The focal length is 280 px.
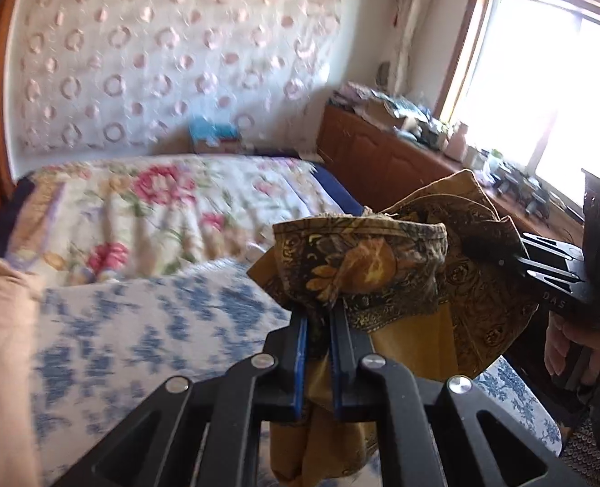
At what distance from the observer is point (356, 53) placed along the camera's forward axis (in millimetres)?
1835

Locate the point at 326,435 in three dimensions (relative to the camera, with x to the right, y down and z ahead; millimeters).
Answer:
(10, 83, 100)

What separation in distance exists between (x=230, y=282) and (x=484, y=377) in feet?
1.164

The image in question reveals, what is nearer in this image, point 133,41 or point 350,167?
point 133,41

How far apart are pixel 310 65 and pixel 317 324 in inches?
82.67

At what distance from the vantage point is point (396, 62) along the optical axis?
166.2cm

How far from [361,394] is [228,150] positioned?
1775 mm

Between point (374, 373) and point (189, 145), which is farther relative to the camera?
point (189, 145)

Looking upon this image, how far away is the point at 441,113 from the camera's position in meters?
1.597

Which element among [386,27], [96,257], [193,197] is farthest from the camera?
[386,27]

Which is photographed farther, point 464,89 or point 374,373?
point 464,89

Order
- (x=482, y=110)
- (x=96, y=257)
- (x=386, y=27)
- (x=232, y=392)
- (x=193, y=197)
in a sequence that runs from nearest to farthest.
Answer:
(x=232, y=392), (x=96, y=257), (x=193, y=197), (x=482, y=110), (x=386, y=27)

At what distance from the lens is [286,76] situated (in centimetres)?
173.3

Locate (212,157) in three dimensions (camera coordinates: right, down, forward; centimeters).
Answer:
(-41.7, -40.1, 122.8)

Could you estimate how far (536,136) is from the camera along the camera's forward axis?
1129 millimetres

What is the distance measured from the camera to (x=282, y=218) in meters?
0.979

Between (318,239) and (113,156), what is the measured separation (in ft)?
6.547

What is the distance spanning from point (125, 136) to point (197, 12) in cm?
93.0

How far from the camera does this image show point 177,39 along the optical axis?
49.96 inches

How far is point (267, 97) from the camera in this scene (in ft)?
5.866

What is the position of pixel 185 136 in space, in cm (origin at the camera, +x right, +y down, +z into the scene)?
(-79.4, -72.2, 171.0)

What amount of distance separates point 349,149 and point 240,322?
1824 millimetres

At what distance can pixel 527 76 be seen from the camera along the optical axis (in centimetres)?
105.5
